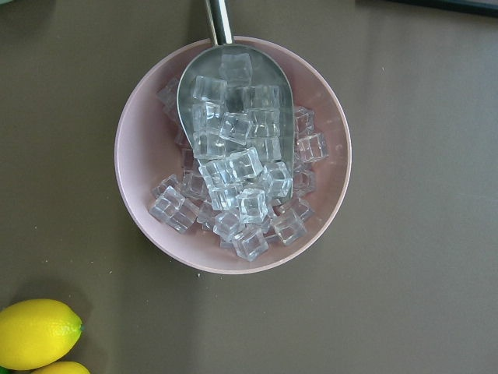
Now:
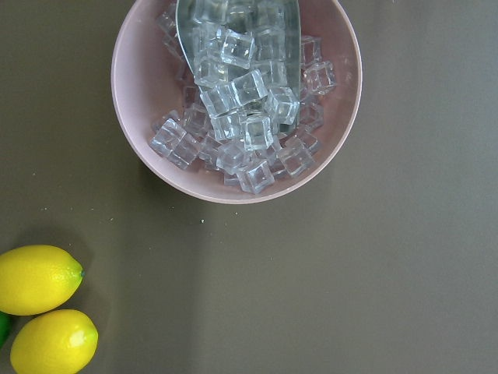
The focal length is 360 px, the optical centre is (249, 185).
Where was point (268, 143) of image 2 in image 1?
[262, 214]
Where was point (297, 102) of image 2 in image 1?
[291, 177]
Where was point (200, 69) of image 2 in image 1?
[199, 143]
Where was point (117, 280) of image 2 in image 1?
[114, 332]
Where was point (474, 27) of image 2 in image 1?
[459, 94]
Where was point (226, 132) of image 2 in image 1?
[222, 203]
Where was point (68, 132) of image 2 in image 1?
[69, 187]
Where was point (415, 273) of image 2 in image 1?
[402, 327]
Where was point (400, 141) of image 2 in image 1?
[389, 201]
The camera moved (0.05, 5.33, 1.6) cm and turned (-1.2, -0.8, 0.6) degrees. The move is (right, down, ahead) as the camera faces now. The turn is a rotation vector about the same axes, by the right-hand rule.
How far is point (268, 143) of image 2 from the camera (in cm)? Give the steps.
In image 1: (262, 214)
Lens distortion: small
Without the rotation = (262, 214) rotated by (1.2, 0.8, -0.6) degrees = (267, 206)
Disparity in y = 206 - 143 = 63 px
Pixels from centre = 206 - 185 = 21 px
Depth = (focal length · move down - pixels from centre · move ahead) / disparity = (360 · 5.33 - 21 · 1.6) / 63 = (1918.8 - 33.6) / 63 = 1885.2 / 63 = 29.9 cm
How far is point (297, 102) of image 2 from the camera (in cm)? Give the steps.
In image 1: (291, 177)
Lens distortion: small
Without the rotation = (291, 177) rotated by (1.2, 0.8, -0.6) degrees = (296, 169)
Disparity in y = 169 - 102 = 67 px
Pixels from centre = 169 - 185 = -16 px
Depth = (focal length · move down - pixels from centre · move ahead) / disparity = (360 · 5.33 - (-16) · 1.6) / 67 = (1918.8 - (-25.6)) / 67 = 1944.4 / 67 = 29.0 cm
